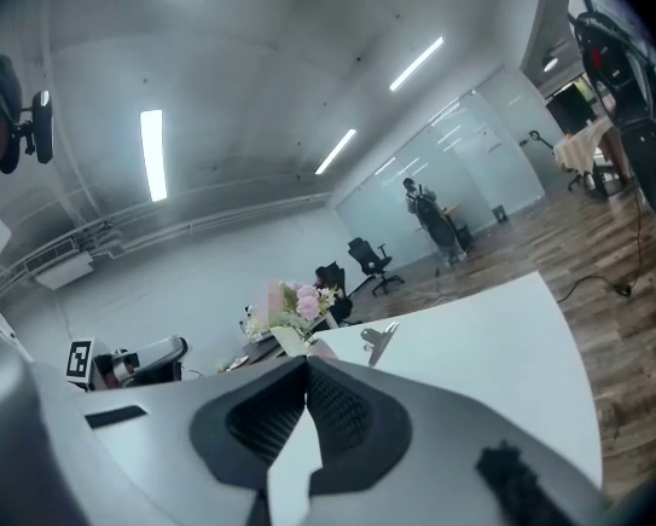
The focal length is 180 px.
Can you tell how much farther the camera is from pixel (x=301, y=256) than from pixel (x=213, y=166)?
1.3 m.
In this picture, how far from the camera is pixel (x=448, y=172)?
3.2 m.
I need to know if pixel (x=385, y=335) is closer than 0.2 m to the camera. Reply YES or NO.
NO.
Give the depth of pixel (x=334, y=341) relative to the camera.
0.7 m.
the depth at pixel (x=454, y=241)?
2.6 m.
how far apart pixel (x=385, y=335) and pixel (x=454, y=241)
2.9 m.
